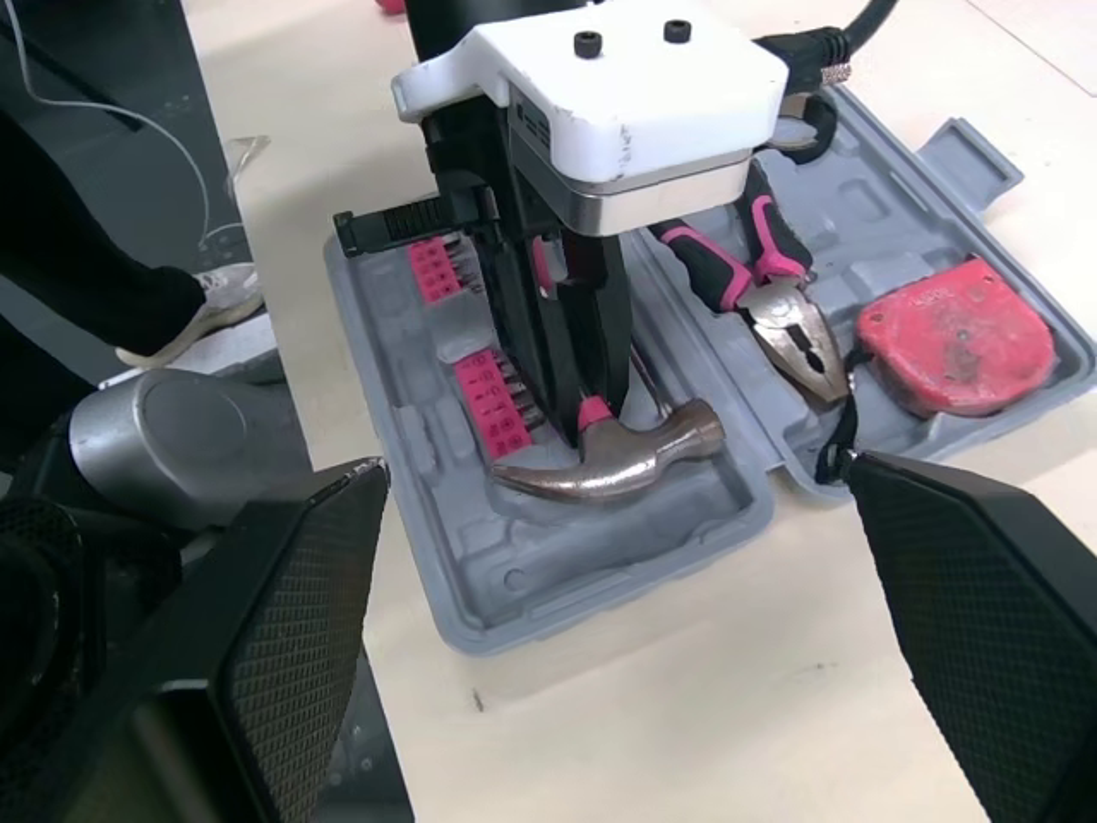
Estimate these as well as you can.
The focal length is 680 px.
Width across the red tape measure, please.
About 2.3 in.
